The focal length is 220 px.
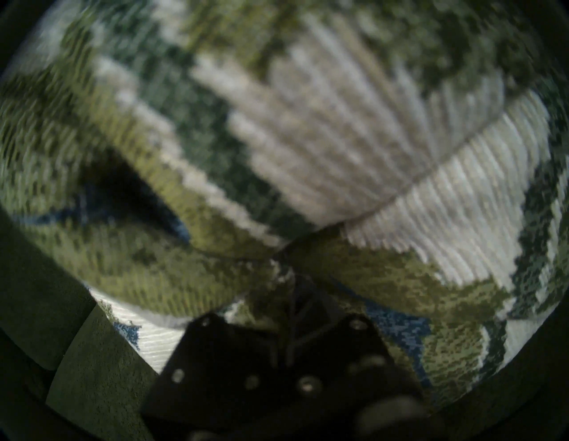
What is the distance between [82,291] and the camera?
31.9 centimetres

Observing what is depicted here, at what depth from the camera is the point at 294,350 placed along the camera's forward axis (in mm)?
66

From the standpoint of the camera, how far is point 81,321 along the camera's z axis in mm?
322

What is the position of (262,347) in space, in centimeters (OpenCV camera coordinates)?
(-0.7, 4.2, 6.9)

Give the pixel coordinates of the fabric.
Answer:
[307, 138]

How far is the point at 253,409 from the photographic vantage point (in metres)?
0.05

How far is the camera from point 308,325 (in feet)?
0.26

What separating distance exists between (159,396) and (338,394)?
49 mm

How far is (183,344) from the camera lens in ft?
0.23

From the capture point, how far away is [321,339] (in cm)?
6.9

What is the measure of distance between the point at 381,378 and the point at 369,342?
1.4 cm

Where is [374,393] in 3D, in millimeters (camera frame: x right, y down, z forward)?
(24, 45, 49)

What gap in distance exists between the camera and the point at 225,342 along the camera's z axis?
0.07 meters

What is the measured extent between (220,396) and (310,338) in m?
0.03

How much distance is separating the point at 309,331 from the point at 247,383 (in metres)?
0.03
